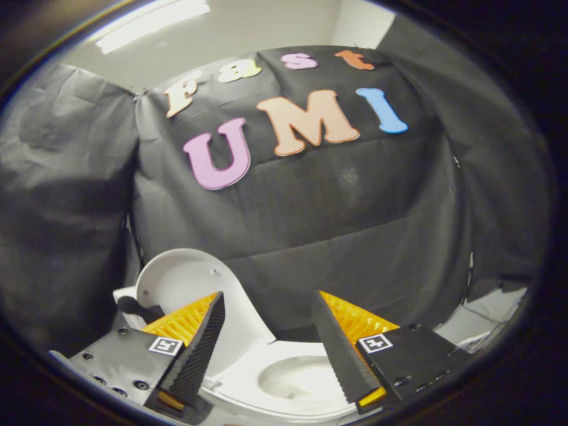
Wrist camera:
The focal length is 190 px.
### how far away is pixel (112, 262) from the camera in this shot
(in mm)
468 mm

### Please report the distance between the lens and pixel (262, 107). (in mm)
655 mm

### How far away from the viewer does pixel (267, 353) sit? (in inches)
14 in

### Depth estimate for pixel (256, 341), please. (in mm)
417 mm

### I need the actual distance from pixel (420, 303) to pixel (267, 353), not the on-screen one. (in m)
0.65 m

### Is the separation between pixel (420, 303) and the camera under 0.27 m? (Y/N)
N

